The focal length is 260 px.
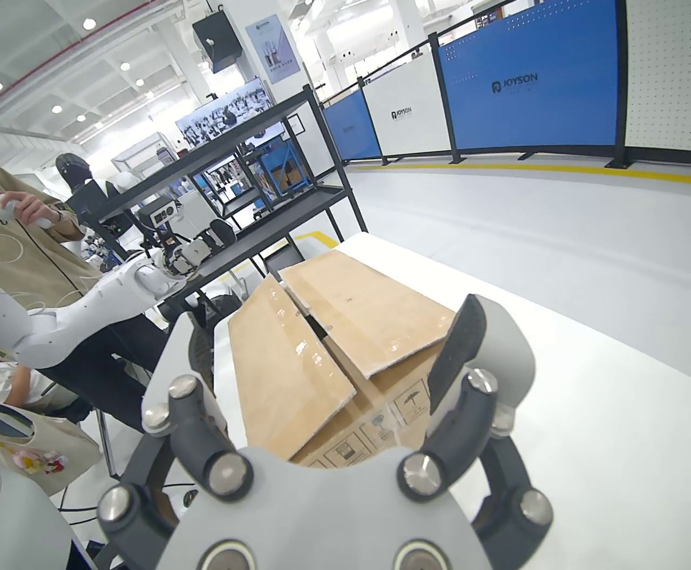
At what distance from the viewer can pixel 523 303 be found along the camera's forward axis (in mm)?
409

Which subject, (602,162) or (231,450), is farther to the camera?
(602,162)

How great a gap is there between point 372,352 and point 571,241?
1613 millimetres

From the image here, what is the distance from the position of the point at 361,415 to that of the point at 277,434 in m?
0.076

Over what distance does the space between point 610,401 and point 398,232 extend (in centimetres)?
191.6

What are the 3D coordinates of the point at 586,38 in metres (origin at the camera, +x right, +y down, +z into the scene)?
(1.538, -1.498, 1.348)

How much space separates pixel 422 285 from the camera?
1.821 ft

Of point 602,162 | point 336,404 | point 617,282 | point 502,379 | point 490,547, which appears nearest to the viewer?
point 490,547

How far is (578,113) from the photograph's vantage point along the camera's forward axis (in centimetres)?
164.9

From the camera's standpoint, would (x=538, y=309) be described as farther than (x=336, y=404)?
Yes

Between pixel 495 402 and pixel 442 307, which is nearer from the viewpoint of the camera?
pixel 495 402

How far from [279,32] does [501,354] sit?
4117 millimetres

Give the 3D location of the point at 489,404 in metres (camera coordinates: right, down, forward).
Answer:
(0.042, 0.034, 0.069)

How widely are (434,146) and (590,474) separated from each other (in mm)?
3303

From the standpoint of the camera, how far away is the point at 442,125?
8.775 feet

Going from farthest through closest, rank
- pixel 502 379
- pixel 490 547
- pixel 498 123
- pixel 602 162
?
pixel 498 123
pixel 602 162
pixel 502 379
pixel 490 547

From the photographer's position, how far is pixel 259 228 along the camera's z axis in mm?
1072

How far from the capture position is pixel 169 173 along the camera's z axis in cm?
74.9

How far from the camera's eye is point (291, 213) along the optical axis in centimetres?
105.7

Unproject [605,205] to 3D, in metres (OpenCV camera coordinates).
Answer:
(1.525, -0.430, 1.354)

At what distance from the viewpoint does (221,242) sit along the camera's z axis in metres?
0.544

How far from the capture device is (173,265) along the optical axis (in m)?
0.518

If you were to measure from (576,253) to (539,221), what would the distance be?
1.222ft
